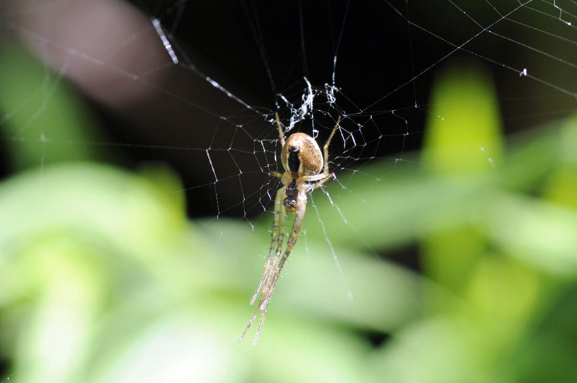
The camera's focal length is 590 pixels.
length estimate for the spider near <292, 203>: 1.9 centimetres
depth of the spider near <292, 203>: 4.6 centimetres
